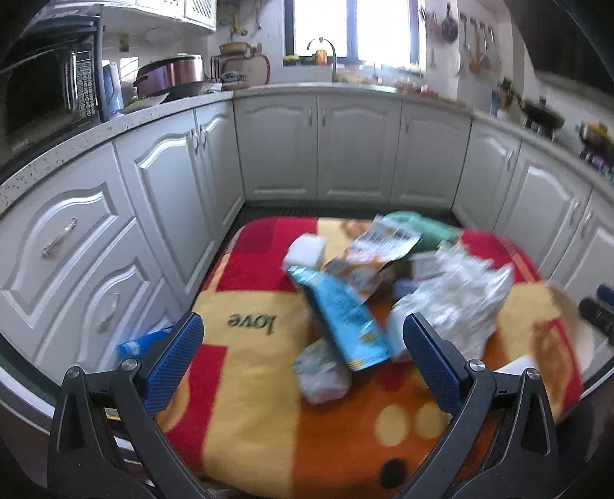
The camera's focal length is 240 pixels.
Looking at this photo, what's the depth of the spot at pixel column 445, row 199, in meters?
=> The depth is 1.345 m.
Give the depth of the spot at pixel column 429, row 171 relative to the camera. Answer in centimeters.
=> The camera is 123.5 cm from the spot at pixel column 429, row 171.
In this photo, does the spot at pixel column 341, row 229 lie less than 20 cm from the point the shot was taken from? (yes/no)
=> no
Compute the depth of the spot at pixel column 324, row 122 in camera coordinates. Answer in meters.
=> Depth: 1.119 m.
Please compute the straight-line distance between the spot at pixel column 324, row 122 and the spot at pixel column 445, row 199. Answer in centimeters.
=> Looks like 92.6 cm.
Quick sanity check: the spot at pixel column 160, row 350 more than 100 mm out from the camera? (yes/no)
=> no
